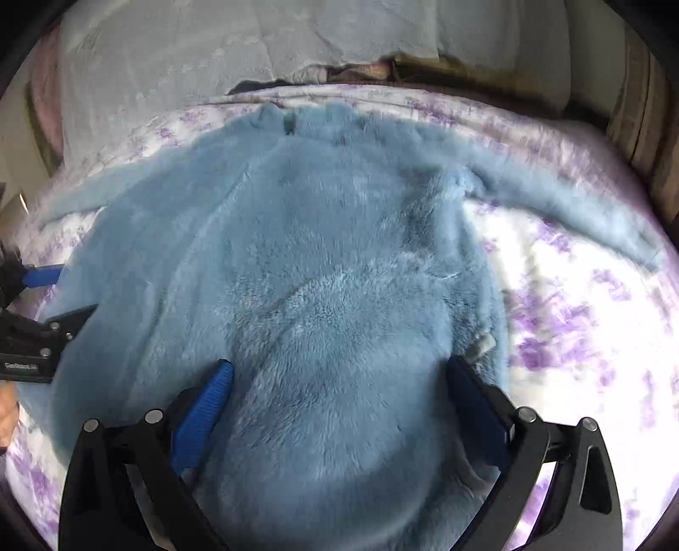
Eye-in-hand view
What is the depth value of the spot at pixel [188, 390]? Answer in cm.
Estimated at 7.8 cm.
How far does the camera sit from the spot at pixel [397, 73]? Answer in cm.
I'd say 48.5 cm.
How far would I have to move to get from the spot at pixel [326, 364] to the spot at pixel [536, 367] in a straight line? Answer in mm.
Straight line: 102 mm.
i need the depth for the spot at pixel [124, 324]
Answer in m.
Its depth is about 0.109 m.
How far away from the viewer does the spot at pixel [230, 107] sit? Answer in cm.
Close to 45.0 cm.
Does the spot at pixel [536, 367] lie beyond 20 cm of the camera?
no
